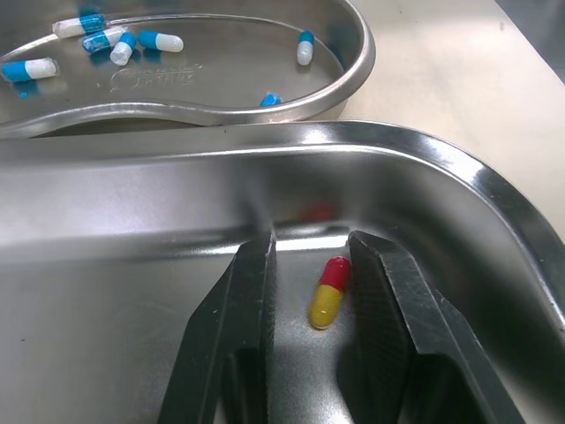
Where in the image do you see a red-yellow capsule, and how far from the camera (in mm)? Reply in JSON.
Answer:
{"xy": [331, 291], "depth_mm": 97}

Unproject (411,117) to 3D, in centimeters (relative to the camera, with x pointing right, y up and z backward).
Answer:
(5.2, 4.0, -14.1)

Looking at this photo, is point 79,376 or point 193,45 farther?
point 193,45

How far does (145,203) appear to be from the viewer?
0.332 ft

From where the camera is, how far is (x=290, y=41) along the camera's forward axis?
169 millimetres

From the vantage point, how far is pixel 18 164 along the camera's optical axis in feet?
0.324

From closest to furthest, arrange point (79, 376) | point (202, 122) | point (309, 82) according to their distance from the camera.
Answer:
point (79, 376) < point (202, 122) < point (309, 82)

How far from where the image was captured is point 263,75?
0.158 metres

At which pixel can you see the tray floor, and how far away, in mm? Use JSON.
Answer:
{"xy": [132, 266], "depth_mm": 104}

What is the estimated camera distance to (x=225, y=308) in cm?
6.8

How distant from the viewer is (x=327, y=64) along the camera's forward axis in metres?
0.154

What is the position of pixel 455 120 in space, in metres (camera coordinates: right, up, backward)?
(0.069, 0.038, -0.140)

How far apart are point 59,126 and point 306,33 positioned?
0.113 metres

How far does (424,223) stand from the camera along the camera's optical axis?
0.099 m

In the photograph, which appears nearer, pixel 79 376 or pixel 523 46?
pixel 79 376

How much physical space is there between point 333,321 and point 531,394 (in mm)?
45

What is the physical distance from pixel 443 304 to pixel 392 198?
0.041 m

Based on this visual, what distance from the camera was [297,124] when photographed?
101mm

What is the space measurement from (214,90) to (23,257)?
0.096 m
